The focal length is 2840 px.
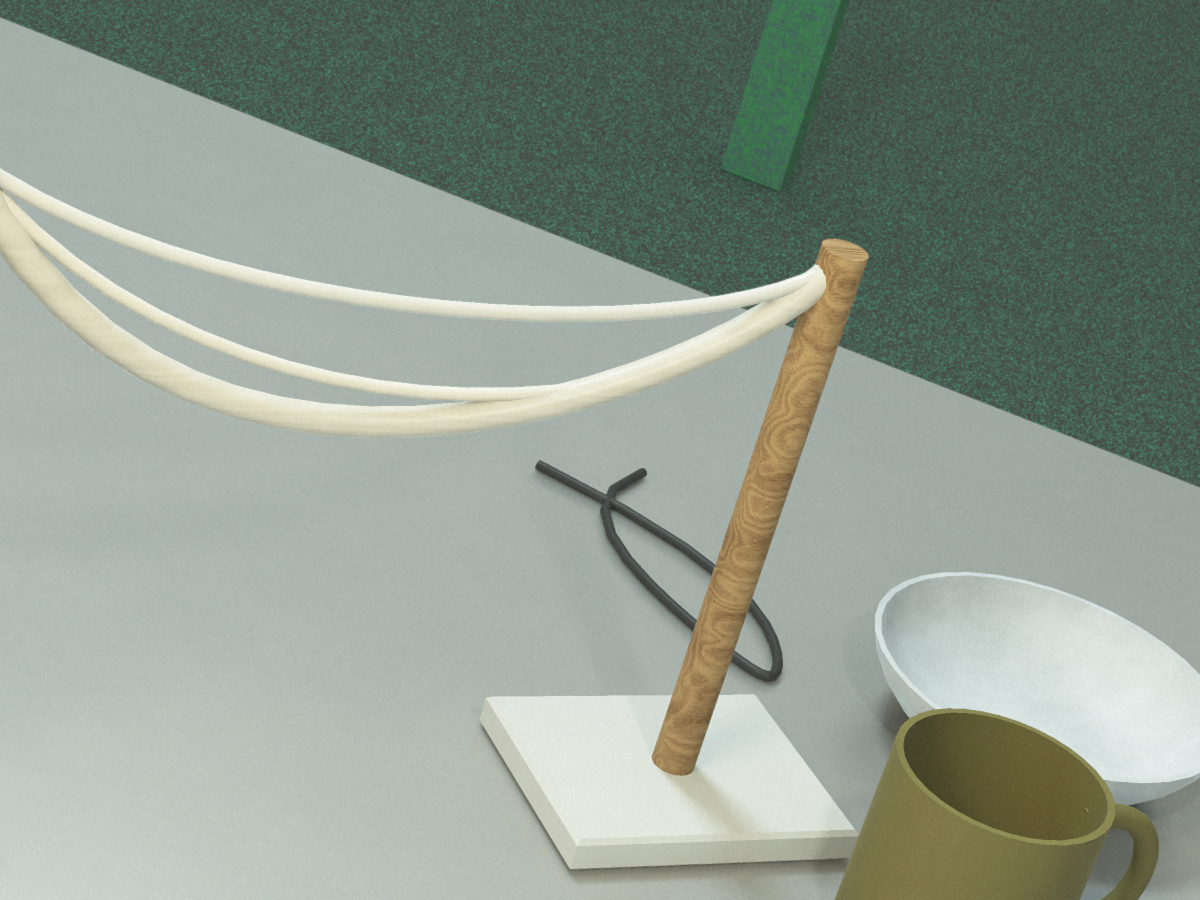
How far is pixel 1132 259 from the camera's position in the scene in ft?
13.817

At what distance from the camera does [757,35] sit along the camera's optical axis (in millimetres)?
4681

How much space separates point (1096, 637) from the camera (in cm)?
133.4

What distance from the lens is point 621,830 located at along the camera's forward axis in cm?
111.2

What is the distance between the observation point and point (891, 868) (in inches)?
42.09

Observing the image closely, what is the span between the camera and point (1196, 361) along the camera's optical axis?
3916 mm

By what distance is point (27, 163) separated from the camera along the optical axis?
1.555 metres

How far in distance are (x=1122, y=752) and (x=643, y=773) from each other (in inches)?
10.27

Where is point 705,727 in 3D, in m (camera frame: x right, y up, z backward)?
(0.043, -0.112, -1.151)

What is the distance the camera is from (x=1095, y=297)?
4.030 meters

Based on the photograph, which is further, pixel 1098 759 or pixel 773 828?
pixel 1098 759

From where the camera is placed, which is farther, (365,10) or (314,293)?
(365,10)

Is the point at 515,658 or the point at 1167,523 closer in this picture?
the point at 515,658

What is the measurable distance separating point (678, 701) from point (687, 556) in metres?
0.220

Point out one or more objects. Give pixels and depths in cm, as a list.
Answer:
- bowl [1046, 673]: 132.9 cm

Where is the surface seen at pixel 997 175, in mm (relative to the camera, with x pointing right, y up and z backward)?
(613, 423, -4383)

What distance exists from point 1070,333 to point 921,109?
800 millimetres

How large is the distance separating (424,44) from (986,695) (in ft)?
9.900
